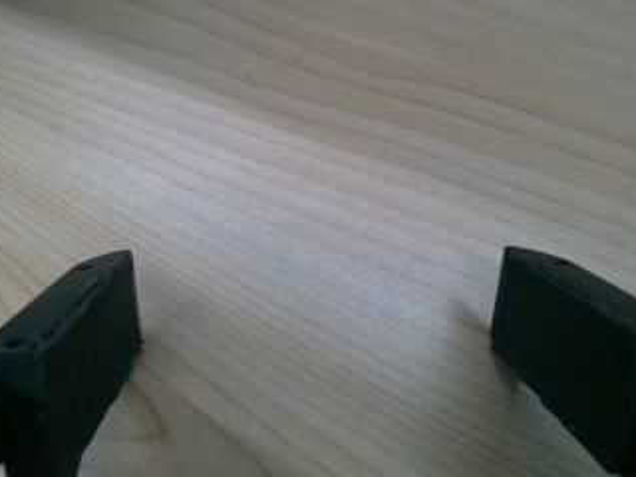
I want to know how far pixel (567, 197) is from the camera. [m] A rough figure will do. 0.13 meters
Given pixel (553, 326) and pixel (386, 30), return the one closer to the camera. pixel (553, 326)
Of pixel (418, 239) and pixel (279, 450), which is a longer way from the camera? pixel (418, 239)
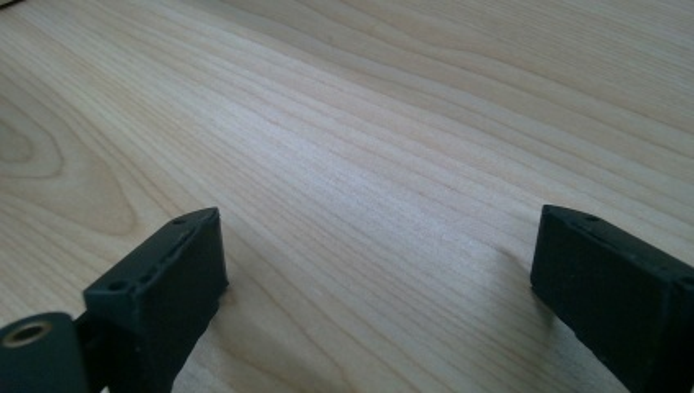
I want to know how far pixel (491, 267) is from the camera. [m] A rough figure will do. 0.10 meters
